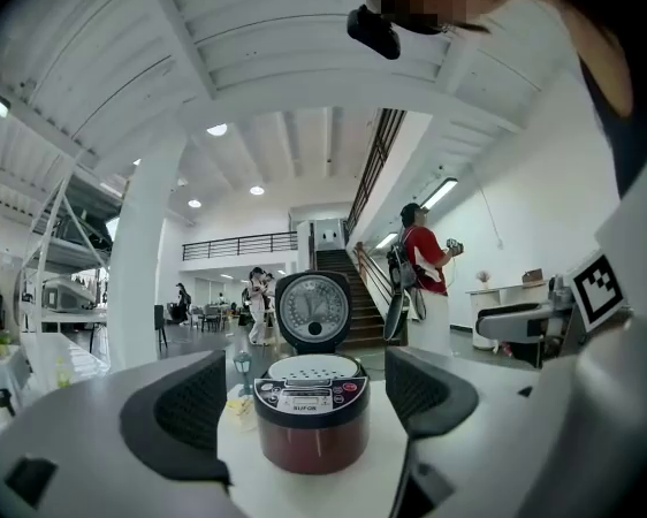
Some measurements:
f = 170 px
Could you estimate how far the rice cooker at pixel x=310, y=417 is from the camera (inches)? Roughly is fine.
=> 8 inches
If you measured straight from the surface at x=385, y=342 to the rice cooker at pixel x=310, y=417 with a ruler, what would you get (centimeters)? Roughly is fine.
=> 275 centimeters
